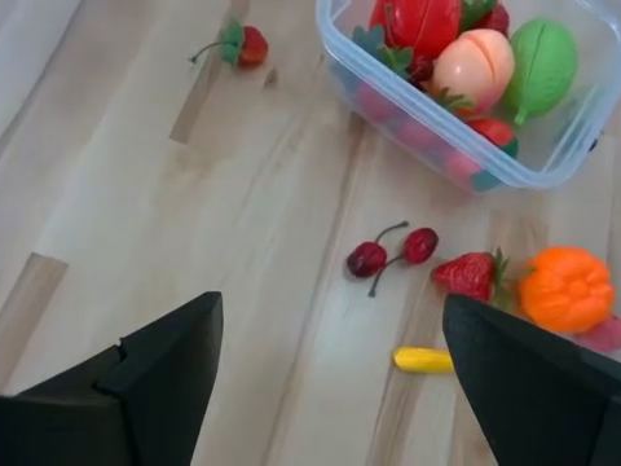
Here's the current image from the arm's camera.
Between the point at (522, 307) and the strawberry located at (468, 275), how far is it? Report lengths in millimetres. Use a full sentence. The distance from the strawberry located at (468, 275) to the point at (522, 307) is 48 mm.
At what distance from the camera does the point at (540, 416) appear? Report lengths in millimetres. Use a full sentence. The depth of the point at (540, 416) is 72 mm.
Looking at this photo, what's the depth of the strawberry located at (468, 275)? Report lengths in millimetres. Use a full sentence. Looking through the camera, the strawberry located at (468, 275) is about 249 mm away.
